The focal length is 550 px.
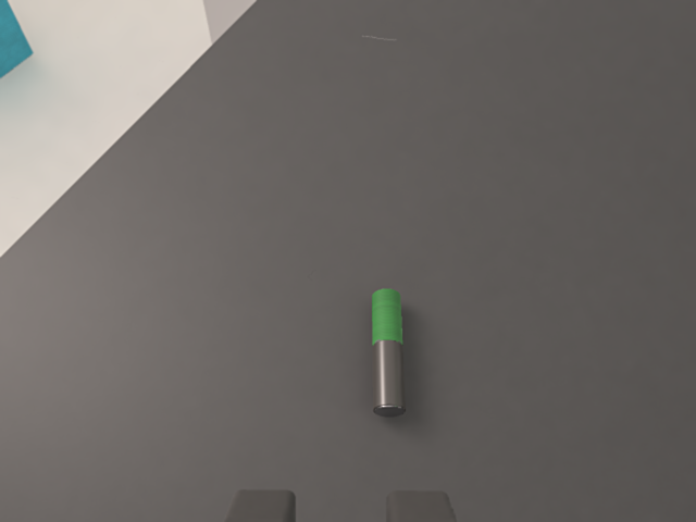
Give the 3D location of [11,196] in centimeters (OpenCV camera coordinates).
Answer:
(-85.1, -16.4, 138.8)

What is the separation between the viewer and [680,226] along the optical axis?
23.0cm

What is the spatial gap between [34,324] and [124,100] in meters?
1.600

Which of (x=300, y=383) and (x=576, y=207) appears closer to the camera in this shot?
(x=300, y=383)

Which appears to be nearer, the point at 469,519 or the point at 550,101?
the point at 469,519

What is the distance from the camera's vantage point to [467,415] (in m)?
0.180

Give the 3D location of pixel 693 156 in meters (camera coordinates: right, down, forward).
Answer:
(0.161, -0.049, 0.256)

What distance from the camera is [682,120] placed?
27.1cm

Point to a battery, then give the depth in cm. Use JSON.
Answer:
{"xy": [387, 353], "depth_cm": 18.2}

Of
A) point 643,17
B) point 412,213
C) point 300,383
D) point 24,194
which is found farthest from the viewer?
point 24,194

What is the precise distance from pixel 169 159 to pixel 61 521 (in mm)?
152

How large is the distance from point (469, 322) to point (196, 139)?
0.152 meters

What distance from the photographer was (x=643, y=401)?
0.184m

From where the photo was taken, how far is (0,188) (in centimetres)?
140.3

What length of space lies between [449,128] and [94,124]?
153.5 centimetres

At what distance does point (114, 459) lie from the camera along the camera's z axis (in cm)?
17.1

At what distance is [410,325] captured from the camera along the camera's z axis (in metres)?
0.200

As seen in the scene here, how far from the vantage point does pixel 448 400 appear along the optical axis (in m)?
0.183
